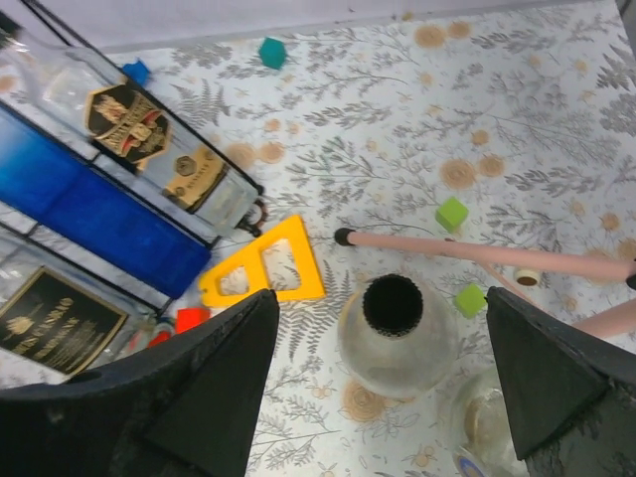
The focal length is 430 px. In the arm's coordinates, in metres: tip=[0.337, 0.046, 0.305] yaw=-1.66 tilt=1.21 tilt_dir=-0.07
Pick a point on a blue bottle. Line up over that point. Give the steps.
Blue bottle: pixel (15, 163)
Where the gripper would land: (388, 320)
Offset right in the picture: about -0.297 m
Offset up in the picture: about 0.137 m
Picture right, in the arm's axes = (cos(yaw), sin(yaw)) = (cos(-1.66), sin(-1.66)) = (-0.089, -0.996)
Picture up, in the arm's axes = (-sin(yaw), cos(yaw)) = (0.996, -0.089)
Move = offset right * picture right + offset up * picture up = -0.297 * (-0.089, -0.996) + 0.137 * (0.996, -0.089) = (0.163, 0.284) m
Goal = tip + move = (0.337, 0.046) + (0.163, 0.284) = (0.500, 0.330) m
Length of the move = sqrt(0.163^2 + 0.284^2) = 0.327 m
Lined up to begin with (within 0.02 m)? 0.327 >= 0.02, so no
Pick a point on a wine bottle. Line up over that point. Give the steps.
Wine bottle: pixel (38, 308)
Where the gripper would land: (388, 320)
Offset right in the picture: about -0.289 m
Offset up in the picture: about 0.030 m
Picture right, in the arm's axes = (cos(yaw), sin(yaw)) = (cos(-1.66), sin(-1.66)) = (-0.089, -0.996)
Picture up, in the arm's axes = (-sin(yaw), cos(yaw)) = (0.996, -0.089)
Move = offset right * picture right + offset up * picture up = -0.289 * (-0.089, -0.996) + 0.030 * (0.996, -0.089) = (0.056, 0.285) m
Goal = tip + move = (0.337, 0.046) + (0.056, 0.285) = (0.393, 0.331) m
Length of the move = sqrt(0.056^2 + 0.285^2) = 0.290 m
Lined up to begin with (within 0.02 m)? 0.290 >= 0.02, so no
